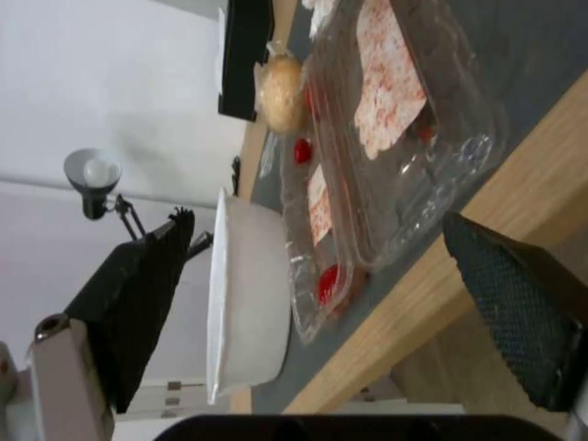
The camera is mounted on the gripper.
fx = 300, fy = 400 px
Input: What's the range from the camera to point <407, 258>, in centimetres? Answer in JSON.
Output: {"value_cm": 19.3}
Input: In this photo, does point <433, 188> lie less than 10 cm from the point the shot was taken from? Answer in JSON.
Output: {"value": false}
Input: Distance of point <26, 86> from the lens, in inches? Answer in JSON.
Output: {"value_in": 30.2}
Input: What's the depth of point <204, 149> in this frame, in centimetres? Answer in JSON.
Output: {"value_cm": 98.9}
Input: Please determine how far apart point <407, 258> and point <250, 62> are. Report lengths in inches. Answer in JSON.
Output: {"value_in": 22.6}
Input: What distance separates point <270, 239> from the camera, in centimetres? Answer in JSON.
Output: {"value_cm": 39.5}
